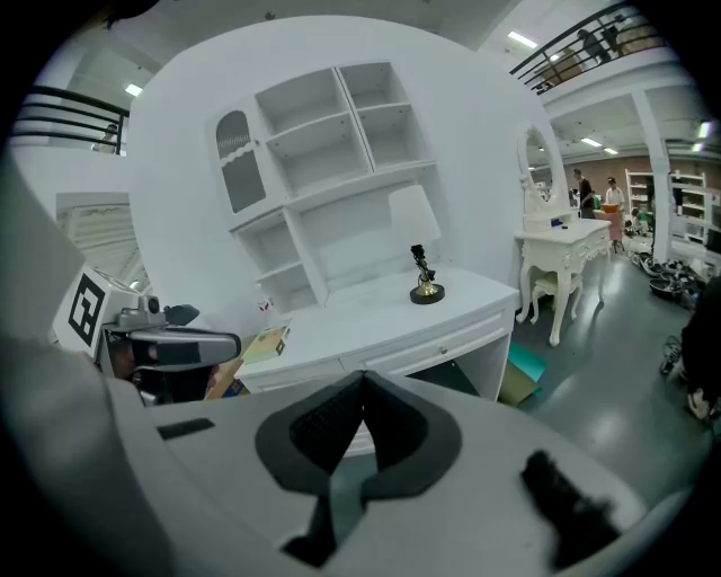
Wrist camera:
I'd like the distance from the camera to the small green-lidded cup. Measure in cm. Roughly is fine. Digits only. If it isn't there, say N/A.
N/A
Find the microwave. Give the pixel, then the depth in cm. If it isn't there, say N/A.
N/A
Checking: how far is the spot at pixel (x=260, y=211) from the spot at pixel (x=379, y=344) in cm? Roughly is fine. Digits only.
72
